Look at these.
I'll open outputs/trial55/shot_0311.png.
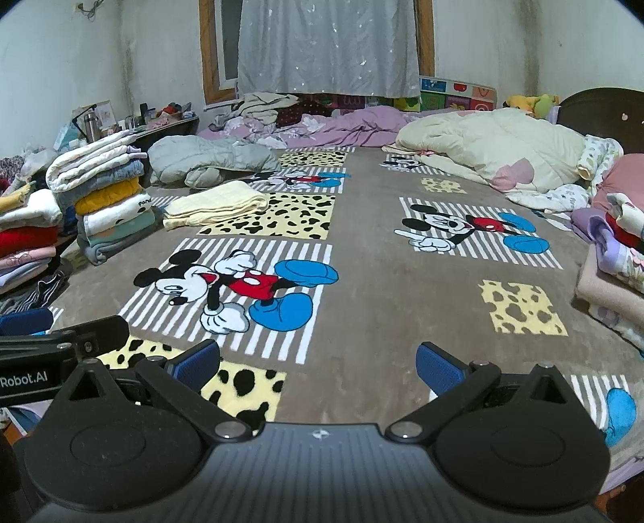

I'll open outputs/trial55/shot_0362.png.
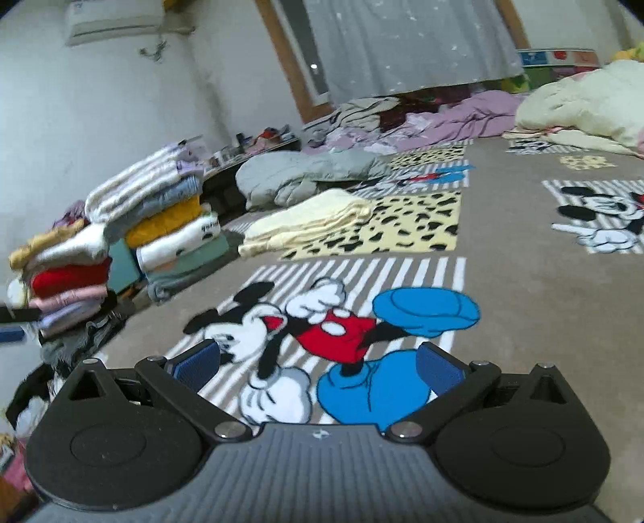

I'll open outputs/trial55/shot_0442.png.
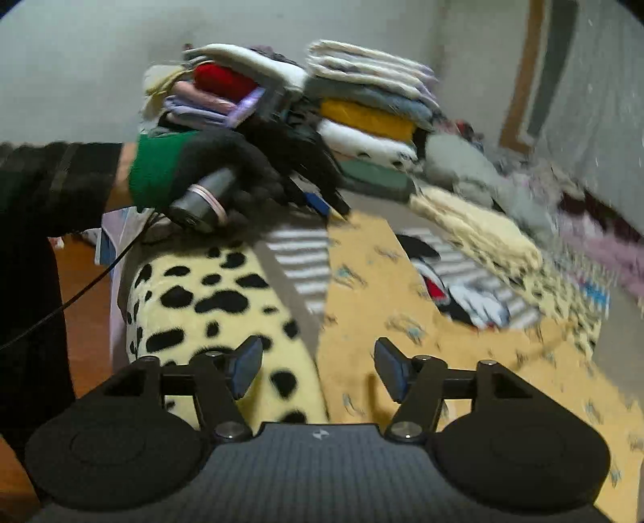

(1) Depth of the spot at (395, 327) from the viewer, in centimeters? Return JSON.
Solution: {"estimate_cm": 22.7}
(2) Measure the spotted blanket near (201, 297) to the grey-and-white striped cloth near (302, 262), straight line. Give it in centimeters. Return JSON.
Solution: {"estimate_cm": 10.5}
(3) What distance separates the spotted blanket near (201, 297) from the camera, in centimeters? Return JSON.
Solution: {"estimate_cm": 21.6}
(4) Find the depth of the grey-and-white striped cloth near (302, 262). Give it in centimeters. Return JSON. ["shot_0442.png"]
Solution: {"estimate_cm": 28.4}
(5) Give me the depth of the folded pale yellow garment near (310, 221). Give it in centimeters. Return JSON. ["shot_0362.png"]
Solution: {"estimate_cm": 57.5}
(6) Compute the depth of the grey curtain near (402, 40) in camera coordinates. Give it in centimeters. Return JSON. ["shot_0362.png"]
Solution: {"estimate_cm": 122.7}
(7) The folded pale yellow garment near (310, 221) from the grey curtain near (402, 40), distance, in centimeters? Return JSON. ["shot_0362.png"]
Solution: {"estimate_cm": 141.4}
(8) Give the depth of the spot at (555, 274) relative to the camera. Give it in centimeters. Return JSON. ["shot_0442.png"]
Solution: {"estimate_cm": 47.8}
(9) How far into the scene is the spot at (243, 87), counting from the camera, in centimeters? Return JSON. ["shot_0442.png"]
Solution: {"estimate_cm": 44.2}
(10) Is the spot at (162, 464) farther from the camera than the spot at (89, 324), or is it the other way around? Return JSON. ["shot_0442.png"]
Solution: {"estimate": "spot at (89, 324)"}
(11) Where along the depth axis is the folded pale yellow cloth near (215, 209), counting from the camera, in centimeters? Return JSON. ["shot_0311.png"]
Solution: {"estimate_cm": 71.4}
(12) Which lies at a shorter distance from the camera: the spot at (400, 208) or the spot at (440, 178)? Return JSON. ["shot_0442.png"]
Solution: {"estimate": "spot at (400, 208)"}
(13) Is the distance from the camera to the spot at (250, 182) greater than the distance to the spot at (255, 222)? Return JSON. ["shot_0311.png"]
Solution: {"estimate": true}
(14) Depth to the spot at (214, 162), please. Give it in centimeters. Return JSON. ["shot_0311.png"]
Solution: {"estimate_cm": 96.7}
